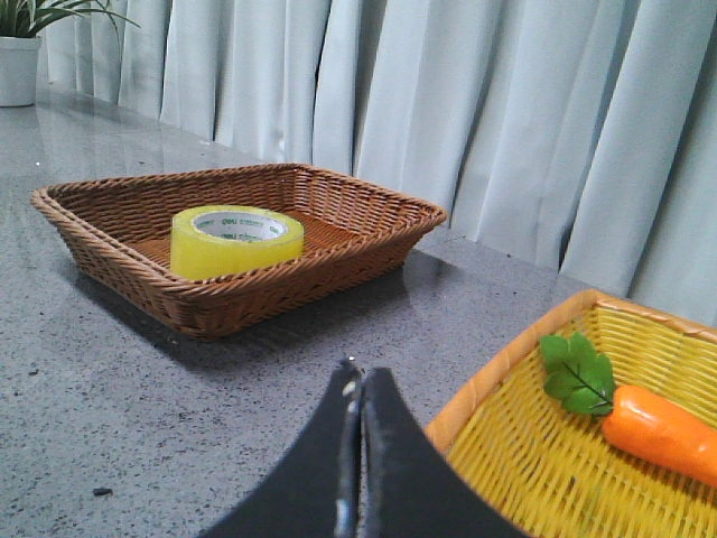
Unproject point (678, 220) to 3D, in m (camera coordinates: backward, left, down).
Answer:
(-0.584, -0.333, -0.039)

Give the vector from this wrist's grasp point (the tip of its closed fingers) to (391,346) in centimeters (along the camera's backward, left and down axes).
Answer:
(-32.5, -2.3, 4.0)

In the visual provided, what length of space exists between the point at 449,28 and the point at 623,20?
0.20m

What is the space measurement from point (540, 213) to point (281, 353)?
0.38 meters

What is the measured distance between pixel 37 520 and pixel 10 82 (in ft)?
3.46

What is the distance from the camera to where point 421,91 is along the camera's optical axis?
71.9 cm

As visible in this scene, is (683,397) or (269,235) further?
(269,235)

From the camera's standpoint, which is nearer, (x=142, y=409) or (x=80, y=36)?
(x=142, y=409)

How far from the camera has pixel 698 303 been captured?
1.928ft

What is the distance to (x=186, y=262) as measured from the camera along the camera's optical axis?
0.43 m

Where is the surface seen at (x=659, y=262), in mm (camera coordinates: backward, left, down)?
(-604, -324, 6)

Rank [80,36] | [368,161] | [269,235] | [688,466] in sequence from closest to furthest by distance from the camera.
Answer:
1. [688,466]
2. [269,235]
3. [368,161]
4. [80,36]

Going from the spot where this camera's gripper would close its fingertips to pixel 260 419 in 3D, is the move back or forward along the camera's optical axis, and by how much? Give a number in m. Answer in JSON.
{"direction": "forward", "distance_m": 0.220}

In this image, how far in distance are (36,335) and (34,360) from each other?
32 millimetres

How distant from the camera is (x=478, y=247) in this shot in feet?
2.28

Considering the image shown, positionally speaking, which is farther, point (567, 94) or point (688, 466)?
point (567, 94)

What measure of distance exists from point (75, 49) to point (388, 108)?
3.137ft

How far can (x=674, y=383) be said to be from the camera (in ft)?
1.28

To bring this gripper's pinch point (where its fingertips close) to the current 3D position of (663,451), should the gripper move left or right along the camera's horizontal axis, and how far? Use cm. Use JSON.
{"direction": "right", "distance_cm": 17.4}

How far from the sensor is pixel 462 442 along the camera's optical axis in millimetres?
262

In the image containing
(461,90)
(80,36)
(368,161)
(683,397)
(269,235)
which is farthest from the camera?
(80,36)

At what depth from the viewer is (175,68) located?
1.08 m

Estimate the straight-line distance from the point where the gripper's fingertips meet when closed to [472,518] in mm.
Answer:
54

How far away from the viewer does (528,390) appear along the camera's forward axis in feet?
1.09

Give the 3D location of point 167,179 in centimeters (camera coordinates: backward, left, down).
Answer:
(-55.9, 19.8, -7.9)

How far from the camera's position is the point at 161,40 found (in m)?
1.09

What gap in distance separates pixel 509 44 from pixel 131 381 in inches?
21.94
